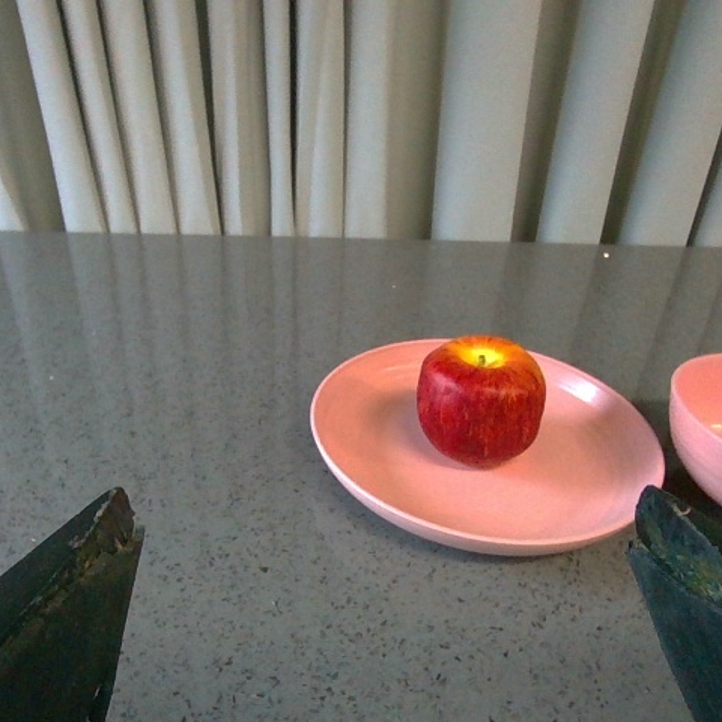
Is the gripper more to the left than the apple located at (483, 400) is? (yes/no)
Yes.
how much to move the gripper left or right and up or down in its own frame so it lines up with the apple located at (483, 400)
3.0 inches right and 3.9 inches down.
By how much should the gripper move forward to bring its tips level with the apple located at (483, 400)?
7.2 inches.
